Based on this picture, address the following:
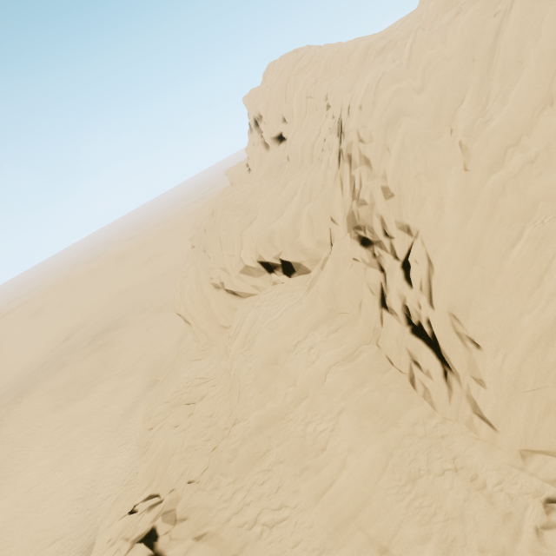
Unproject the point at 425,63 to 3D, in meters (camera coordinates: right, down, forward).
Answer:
(7.29, -10.60, 13.77)

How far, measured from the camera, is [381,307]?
14.6 m

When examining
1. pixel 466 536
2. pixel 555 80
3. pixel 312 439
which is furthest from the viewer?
pixel 555 80

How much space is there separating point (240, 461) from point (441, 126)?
1795 centimetres

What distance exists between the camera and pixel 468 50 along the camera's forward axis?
1425 cm

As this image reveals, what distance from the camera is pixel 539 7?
12.8 meters

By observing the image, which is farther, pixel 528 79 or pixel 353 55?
pixel 353 55

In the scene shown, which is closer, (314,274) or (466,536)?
(466,536)

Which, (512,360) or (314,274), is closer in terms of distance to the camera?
(512,360)

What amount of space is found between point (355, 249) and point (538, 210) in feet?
24.9

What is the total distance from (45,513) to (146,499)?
24.7m

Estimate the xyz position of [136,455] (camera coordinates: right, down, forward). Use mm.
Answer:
(-14758, 18573, 29062)

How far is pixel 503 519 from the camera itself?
8.35 metres

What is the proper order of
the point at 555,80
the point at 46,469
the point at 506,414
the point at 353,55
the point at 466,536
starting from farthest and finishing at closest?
the point at 46,469, the point at 353,55, the point at 555,80, the point at 506,414, the point at 466,536

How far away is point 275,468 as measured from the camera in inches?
435

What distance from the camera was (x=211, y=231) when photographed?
19.5 metres

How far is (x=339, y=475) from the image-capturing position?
10570mm

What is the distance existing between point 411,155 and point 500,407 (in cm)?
1024

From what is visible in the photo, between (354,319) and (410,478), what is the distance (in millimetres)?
7749

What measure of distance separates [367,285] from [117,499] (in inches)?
807

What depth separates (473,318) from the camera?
33.4ft

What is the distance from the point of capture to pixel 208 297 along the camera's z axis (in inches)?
877

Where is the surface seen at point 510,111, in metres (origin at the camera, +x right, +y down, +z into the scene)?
(10.57, -7.56, 12.64)
